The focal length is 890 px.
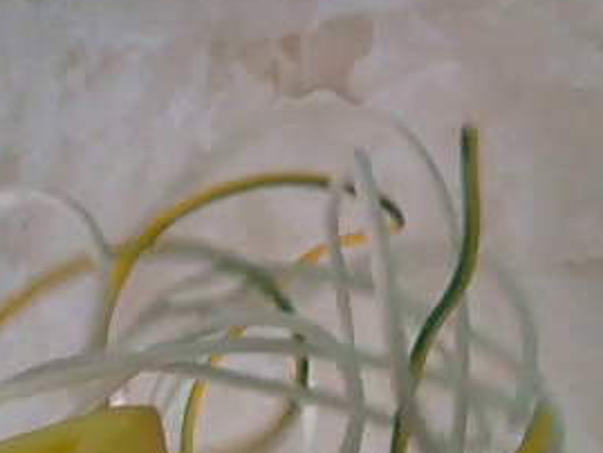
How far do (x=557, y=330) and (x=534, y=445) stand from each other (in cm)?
2.3

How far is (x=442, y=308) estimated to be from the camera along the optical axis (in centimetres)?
19.8

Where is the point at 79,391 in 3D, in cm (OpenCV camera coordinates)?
(-6.8, 5.1, 29.7)

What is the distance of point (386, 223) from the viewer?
0.222 metres

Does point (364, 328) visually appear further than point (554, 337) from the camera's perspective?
Yes

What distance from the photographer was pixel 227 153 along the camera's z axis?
10.86 inches

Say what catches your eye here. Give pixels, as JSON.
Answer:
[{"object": "cables", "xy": [348, 391]}]

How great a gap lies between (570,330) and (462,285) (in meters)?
0.028

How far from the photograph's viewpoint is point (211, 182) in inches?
10.93

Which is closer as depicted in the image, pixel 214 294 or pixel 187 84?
pixel 214 294

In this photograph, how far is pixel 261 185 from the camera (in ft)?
0.838

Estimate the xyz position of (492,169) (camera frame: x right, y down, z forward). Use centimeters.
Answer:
(4.4, -1.3, 20.2)

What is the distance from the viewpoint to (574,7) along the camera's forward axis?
0.195 m

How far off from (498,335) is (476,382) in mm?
11

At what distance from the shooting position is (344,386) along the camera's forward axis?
217mm

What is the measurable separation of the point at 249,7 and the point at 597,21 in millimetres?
131

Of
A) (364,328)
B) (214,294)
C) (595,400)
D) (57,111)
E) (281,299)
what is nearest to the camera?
(595,400)

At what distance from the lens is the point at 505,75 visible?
20.6cm
